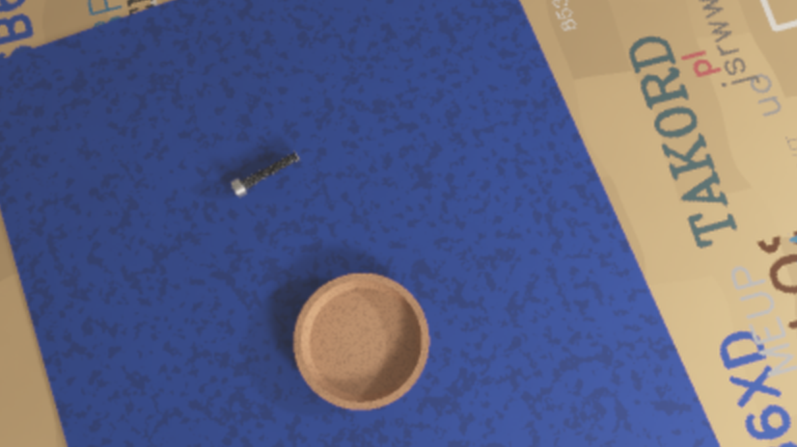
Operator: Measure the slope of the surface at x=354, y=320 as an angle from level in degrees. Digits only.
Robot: 0
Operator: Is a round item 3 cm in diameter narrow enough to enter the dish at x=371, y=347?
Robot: yes
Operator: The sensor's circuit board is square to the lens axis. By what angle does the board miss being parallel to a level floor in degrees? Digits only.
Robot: 11
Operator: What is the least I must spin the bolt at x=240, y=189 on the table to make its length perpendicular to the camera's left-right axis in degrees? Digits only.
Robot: 64
